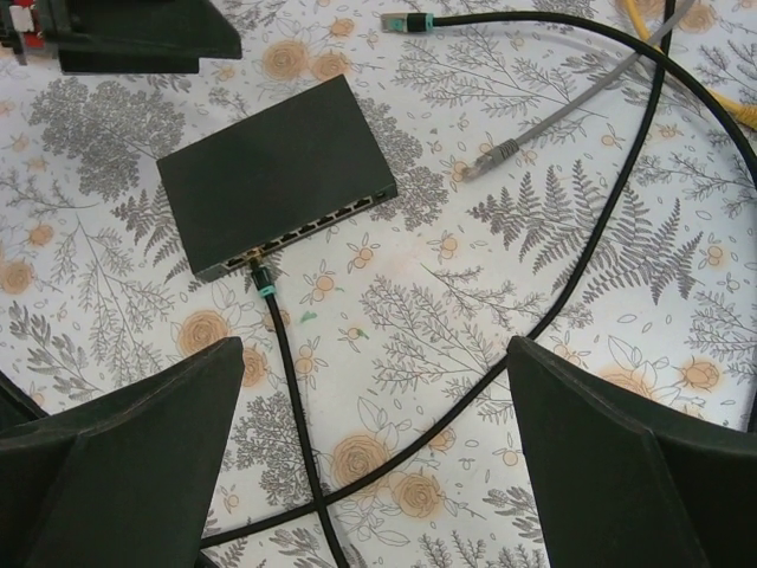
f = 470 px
[request] Which side edge of the frame is the plug closest to: right or left?
a: left
b: right
[reply] a
[request] Gust hitting the plug on its outward-facing side: would it move right or left in the photo?
a: left
b: right
[reply] b
